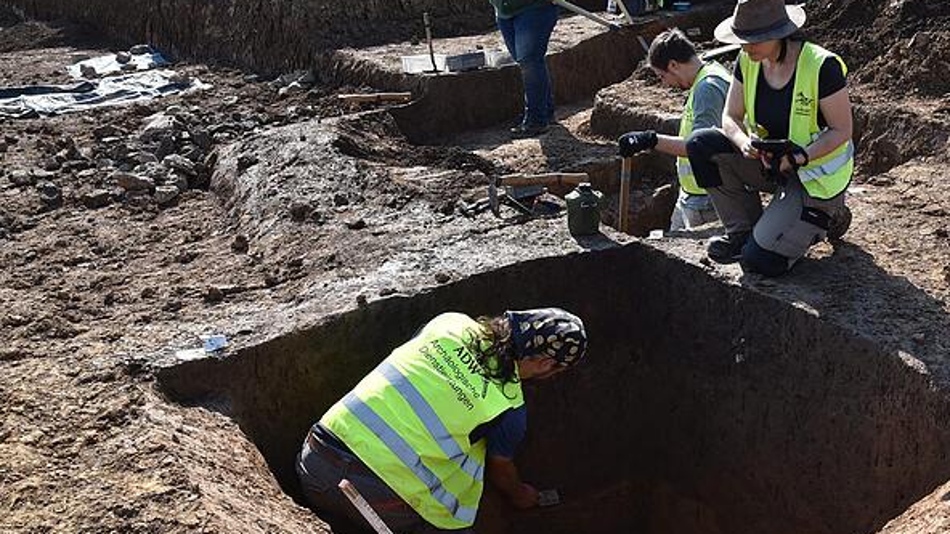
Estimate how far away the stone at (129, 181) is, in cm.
701.6
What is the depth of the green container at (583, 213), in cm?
549.6
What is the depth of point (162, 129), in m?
7.875
